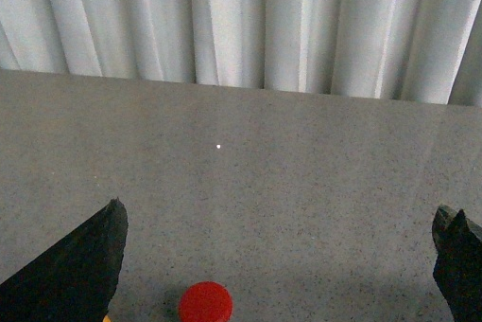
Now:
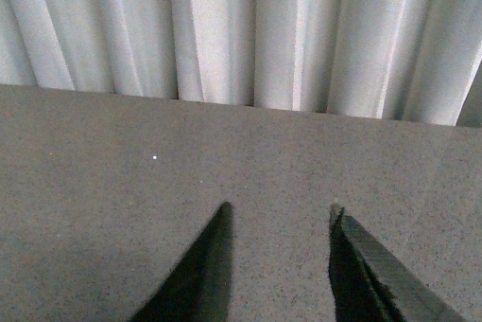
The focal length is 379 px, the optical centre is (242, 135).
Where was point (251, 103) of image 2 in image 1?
[262, 84]
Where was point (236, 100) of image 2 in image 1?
[248, 82]
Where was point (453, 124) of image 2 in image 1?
[445, 102]
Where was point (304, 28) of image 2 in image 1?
[309, 16]
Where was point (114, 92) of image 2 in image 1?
[138, 77]
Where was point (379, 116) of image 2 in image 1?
[378, 96]
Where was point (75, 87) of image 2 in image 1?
[102, 73]
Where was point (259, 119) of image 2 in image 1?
[269, 100]
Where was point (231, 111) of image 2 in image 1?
[243, 93]
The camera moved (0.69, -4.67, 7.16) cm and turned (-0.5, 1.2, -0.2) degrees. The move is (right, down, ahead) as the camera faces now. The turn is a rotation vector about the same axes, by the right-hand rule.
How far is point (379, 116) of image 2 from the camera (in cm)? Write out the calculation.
Same point in image 1: (378, 96)
Lens distortion: small
Corrected for the turn = (378, 96) rotated by (0.5, -1.2, 0.2) degrees = (369, 93)
Parallax in y = 93 - 116 = -23 px
Pixels from centre = 93 - 135 = -42 px
Depth = (focal length · move down - pixels from centre · move ahead) / parallax = (379 · (-4.67) - (-42) · 7.16) / (-23) = (-1769.93 - (-300.72)) / (-23) = -1469.21 / (-23) = 63.9 cm
